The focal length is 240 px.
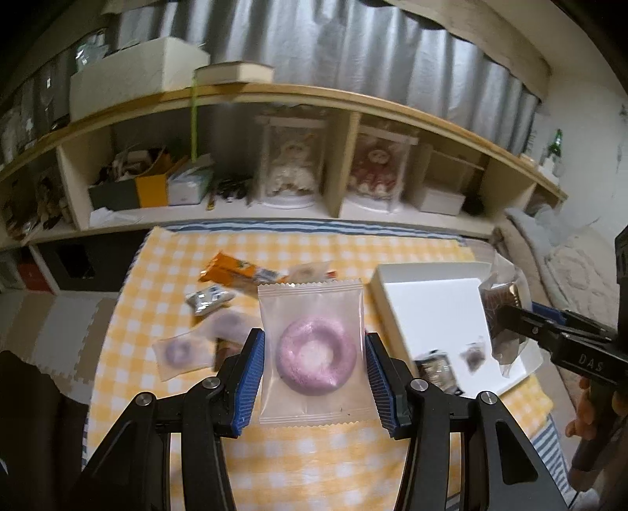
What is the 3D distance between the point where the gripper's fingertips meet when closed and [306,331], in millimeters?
8

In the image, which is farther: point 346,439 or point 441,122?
point 441,122

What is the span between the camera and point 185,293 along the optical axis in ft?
1.190

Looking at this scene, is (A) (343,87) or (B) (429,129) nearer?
(B) (429,129)

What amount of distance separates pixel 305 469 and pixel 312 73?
0.892 meters

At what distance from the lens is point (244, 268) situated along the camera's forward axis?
39.2cm

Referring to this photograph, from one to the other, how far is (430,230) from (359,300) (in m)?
0.573

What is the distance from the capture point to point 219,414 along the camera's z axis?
6.5cm

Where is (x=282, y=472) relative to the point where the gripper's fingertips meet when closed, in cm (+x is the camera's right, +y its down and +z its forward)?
(-4.0, 20.2, 9.4)

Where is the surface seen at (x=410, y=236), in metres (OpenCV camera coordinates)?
(0.227, -0.092, 0.562)

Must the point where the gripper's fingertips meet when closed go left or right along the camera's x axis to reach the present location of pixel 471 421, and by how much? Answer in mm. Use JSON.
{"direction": "right", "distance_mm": 52}

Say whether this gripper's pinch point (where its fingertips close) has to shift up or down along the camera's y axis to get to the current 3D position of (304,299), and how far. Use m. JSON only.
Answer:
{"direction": "up", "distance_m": 0.021}

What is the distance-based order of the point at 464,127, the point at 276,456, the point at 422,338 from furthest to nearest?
the point at 464,127 → the point at 422,338 → the point at 276,456

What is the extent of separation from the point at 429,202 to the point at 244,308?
23.93 inches

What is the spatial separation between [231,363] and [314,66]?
79.3 cm

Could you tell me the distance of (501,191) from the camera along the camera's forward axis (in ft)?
2.322

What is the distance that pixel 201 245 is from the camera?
1.440 feet

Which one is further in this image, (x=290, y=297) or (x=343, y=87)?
(x=343, y=87)

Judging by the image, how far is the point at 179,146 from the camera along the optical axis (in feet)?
1.970

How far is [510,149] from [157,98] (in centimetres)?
127.2

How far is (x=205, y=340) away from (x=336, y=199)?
1.317 ft

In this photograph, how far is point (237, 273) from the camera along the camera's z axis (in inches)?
15.33

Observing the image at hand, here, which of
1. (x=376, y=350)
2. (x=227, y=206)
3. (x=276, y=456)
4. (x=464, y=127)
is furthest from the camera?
(x=464, y=127)

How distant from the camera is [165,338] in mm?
304

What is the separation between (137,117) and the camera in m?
0.491

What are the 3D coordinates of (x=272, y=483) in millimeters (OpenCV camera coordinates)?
(-51, 247, 211)

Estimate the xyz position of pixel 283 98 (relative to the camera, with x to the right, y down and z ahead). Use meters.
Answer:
(-0.061, -0.323, 0.370)
